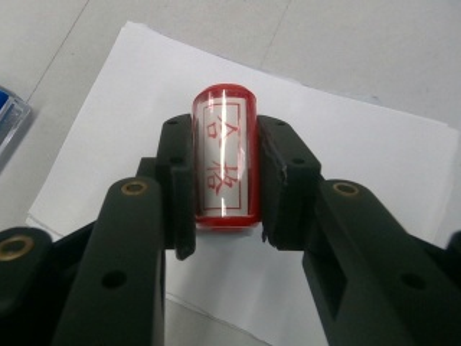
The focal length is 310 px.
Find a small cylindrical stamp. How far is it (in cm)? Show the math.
Position in the image: (225, 103)
Endpoints: (223, 84), (228, 228)
Apparent span = √((228 - 223)² + (228 - 84)²) = 144 px
Actual span ≈ 4.7 cm
Distance = focal length · actual span / apparent span = 310 · 4.7 / 144 = 10.1 cm
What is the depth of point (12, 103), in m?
0.130
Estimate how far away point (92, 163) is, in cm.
13.6
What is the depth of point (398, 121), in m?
0.138
